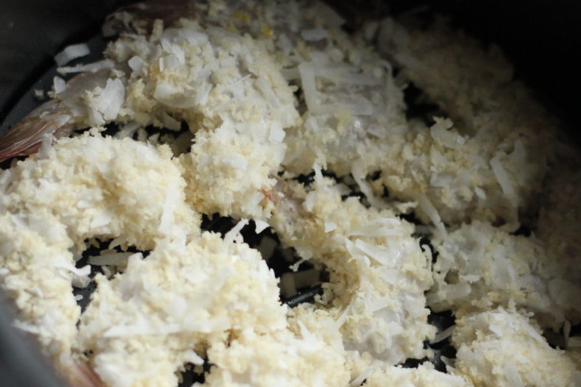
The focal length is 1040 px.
> Calculate the distance from the curved shrimp at pixel (361, 268) to the coconut shrimp at pixel (173, 332).
0.064 metres
